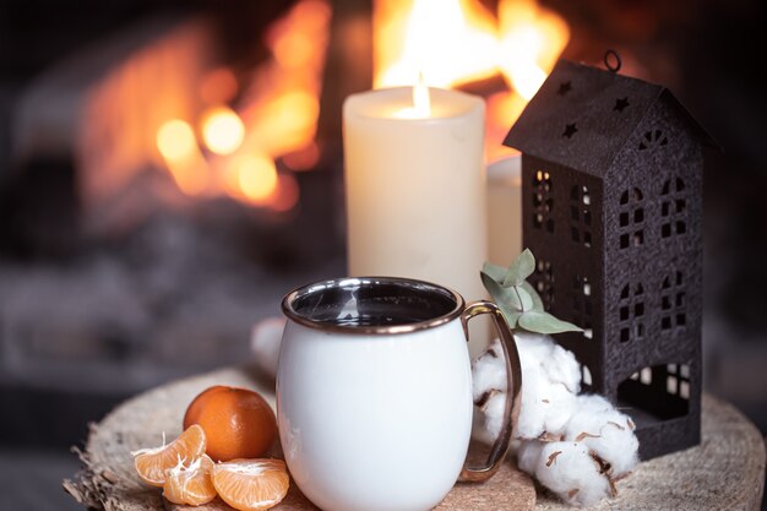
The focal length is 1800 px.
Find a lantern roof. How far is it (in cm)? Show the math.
Pixel: (589, 118)
Endpoints: (511, 128), (683, 105)
Apparent size = √((683 − 511)² + (128 − 105)²) = 174 px
Physical size ≈ 8.9 cm
Distance = focal length × physical size ÷ apparent size = 1800 × 8.9 ÷ 174 = 92.1 cm
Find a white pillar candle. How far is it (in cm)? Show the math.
Pixel: (417, 188)
Endpoints: (400, 87), (431, 281)
Apparent size = √((431 − 400)² + (281 − 87)²) = 196 px
Physical size ≈ 10.9 cm
Distance = focal length × physical size ÷ apparent size = 1800 × 10.9 ÷ 196 = 100.1 cm
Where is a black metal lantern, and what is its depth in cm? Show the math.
Pixel: (621, 240)
Endpoints: (585, 68), (662, 454)
Apparent size = √((662 − 585)² + (454 − 68)²) = 394 px
Physical size ≈ 20.3 cm
Distance = focal length × physical size ÷ apparent size = 1800 × 20.3 ÷ 394 = 92.7 cm
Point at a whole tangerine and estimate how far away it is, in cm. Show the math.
Pixel: (233, 422)
Endpoints: (190, 403), (273, 440)
Apparent size = √((273 − 190)² + (440 − 403)²) = 91 px
Physical size ≈ 4.6 cm
Distance = focal length × physical size ÷ apparent size = 1800 × 4.6 ÷ 91 = 91.0 cm
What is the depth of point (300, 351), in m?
0.84
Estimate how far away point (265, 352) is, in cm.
105.7
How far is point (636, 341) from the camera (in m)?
0.93
